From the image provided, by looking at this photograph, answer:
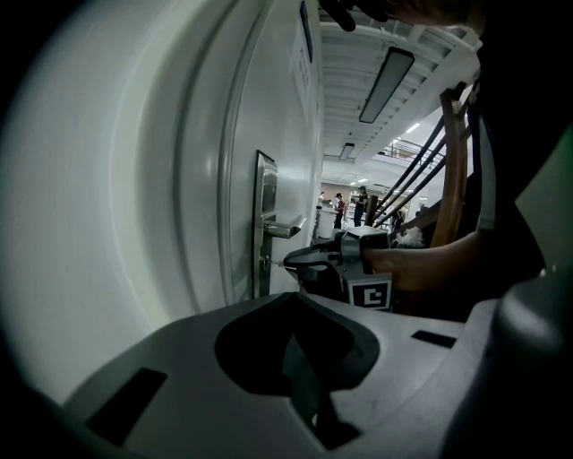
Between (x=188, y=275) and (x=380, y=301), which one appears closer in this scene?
(x=188, y=275)

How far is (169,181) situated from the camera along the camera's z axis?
6.1 centimetres

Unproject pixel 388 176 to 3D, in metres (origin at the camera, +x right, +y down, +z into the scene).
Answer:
(3.668, -1.865, 4.135)

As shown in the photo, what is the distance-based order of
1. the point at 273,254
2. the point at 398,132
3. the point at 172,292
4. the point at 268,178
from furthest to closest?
the point at 398,132, the point at 273,254, the point at 268,178, the point at 172,292

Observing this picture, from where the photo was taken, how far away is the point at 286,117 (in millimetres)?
275

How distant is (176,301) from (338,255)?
0.217m

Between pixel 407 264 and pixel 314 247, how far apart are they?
0.155 meters

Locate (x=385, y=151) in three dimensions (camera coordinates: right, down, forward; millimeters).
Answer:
(3170, -2445, 3516)

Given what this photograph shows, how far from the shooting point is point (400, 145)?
10.838 feet

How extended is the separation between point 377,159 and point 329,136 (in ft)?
6.581

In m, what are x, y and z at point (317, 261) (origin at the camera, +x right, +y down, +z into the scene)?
(0.051, 0.059, 0.227)

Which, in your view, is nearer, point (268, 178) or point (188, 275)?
point (188, 275)

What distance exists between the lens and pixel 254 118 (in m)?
0.159

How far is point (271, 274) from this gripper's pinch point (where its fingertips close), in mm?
240

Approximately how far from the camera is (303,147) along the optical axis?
51.2cm

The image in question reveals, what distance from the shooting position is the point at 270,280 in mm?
335

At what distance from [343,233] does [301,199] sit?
439 mm

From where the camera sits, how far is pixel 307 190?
82.0 cm

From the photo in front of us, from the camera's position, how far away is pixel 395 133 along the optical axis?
5.443 ft

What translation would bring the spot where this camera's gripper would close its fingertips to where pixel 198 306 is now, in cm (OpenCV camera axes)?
(-9.3, 2.2, -0.6)

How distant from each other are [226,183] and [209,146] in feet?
0.140

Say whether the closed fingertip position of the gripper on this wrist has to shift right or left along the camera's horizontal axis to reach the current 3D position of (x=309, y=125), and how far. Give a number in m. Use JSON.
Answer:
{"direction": "right", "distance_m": 0.099}

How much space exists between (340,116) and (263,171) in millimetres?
2724

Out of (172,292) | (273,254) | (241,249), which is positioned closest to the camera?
(172,292)

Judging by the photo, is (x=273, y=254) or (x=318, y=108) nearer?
(x=273, y=254)

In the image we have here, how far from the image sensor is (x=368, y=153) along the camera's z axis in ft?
9.866

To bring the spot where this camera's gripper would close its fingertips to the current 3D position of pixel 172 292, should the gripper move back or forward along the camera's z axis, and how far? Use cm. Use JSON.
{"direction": "back", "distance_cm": 3.8}
